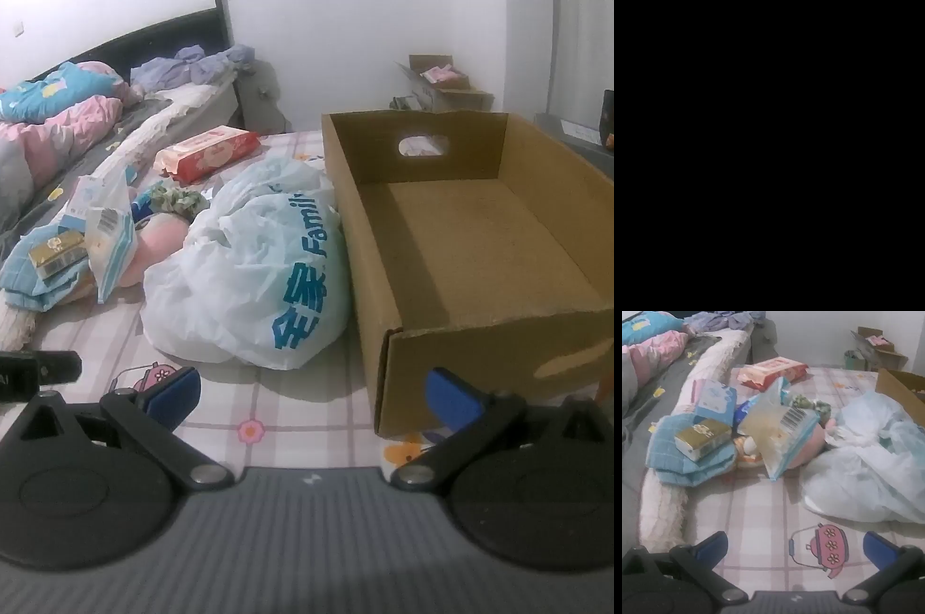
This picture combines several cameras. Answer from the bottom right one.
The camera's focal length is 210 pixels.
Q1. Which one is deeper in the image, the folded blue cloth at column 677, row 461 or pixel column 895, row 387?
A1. Probably pixel column 895, row 387.

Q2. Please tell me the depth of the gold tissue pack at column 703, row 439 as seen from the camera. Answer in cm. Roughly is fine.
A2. Maybe 29 centimetres.

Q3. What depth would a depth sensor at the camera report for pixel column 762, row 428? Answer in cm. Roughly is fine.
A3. Roughly 27 centimetres.

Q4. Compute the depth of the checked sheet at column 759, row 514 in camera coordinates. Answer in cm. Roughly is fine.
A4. 28 centimetres, roughly.

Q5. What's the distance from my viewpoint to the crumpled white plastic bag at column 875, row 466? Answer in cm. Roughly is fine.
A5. 22 centimetres or so.

